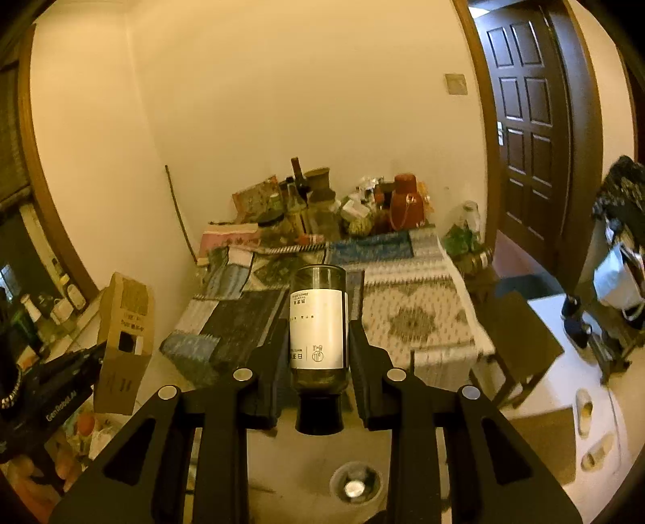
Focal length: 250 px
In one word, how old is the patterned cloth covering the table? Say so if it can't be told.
Unknown
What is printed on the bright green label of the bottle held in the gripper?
The label on the held bottle is white, not bright green.
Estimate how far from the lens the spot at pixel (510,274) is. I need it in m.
1.327
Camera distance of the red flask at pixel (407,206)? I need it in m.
0.625
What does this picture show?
A black gripper holds an upside-down dark bottle in a room with a cloth-covered table full of bottles and other items, with a dark door to the right.
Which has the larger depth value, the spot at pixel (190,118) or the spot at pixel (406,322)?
spot at pixel (190,118)
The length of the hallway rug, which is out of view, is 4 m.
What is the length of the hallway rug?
The hallway rug is 4 m long.
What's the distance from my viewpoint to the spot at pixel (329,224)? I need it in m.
0.784
